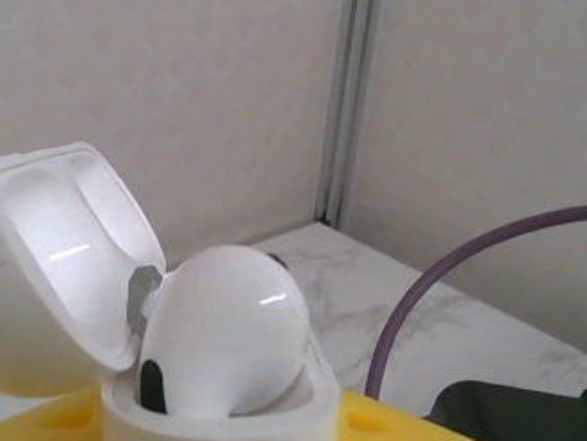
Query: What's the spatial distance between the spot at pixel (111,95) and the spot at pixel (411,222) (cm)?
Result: approximately 44.7 cm
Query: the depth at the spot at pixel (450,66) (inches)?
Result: approximately 33.7 in
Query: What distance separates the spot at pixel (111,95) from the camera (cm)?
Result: approximately 67.9 cm
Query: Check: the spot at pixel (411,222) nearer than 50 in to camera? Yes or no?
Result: yes
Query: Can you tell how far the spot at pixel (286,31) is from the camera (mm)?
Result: approximately 832 mm
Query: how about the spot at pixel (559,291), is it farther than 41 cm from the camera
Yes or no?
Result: yes
